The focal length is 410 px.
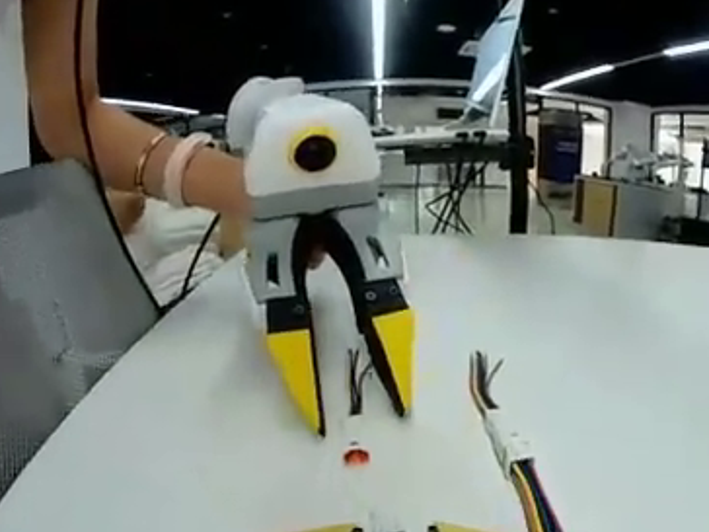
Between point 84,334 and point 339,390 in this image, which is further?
point 84,334

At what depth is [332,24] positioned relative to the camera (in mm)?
4054

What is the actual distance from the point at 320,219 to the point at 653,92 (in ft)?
22.141

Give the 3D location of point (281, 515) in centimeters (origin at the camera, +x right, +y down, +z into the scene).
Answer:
(-2.8, 8.6, 12.5)

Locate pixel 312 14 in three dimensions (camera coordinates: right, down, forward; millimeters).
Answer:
(-481, -2714, 3791)

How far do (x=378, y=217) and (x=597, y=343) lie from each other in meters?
0.166

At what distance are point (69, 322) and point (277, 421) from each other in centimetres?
18.3

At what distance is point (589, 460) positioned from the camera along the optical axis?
0.136 m

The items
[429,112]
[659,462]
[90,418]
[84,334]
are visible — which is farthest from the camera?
[429,112]

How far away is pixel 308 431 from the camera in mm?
172

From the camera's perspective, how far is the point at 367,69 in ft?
17.798

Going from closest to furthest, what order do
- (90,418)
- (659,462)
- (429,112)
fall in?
(659,462) < (90,418) < (429,112)

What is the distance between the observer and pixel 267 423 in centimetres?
18.0

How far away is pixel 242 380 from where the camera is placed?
8.71 inches

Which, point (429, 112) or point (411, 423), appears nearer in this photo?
point (411, 423)

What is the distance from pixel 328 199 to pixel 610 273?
0.343 metres

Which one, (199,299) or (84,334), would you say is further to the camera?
(199,299)

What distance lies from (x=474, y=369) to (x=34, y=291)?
293 millimetres

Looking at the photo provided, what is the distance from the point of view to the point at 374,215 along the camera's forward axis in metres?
0.243

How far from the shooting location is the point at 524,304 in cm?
31.3

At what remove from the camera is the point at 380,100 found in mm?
5736

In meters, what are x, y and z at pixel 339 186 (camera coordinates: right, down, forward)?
(-0.008, -0.045, 0.228)

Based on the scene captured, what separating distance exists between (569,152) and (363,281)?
239.67 inches
